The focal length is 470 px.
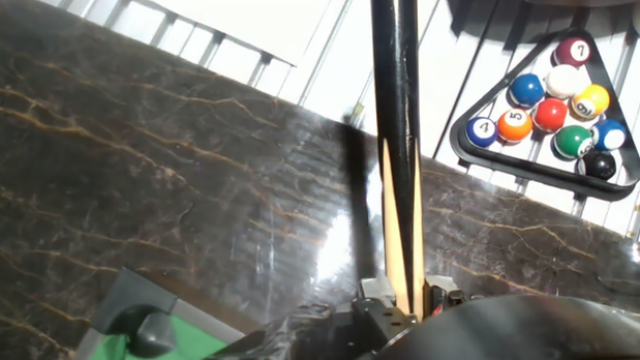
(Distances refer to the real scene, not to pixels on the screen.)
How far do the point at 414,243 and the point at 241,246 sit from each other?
0.202 m

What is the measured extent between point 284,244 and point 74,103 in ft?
0.674

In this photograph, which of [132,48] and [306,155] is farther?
[132,48]

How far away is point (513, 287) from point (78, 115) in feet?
1.185

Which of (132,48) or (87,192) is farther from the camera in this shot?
(132,48)

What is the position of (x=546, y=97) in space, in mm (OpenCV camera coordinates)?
(180, -65, 373)

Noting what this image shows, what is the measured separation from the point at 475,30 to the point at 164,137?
0.270 metres

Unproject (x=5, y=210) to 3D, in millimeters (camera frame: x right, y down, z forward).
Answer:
(-241, 23, 362)

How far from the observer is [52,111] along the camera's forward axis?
0.381 m

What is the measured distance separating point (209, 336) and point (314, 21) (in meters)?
0.266

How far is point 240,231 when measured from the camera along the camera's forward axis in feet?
1.165

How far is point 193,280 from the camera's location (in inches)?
13.68

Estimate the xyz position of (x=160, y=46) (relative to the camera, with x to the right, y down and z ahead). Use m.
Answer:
(-0.134, -0.113, 0.398)

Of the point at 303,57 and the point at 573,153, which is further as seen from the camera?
the point at 303,57

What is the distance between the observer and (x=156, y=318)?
319mm

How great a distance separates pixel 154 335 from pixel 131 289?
56mm

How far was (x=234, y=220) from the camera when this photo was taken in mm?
357

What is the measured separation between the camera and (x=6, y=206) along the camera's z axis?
36.3cm

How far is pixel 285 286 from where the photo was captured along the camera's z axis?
0.345 m

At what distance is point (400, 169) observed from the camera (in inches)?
6.92

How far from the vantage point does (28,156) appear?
37.2 centimetres
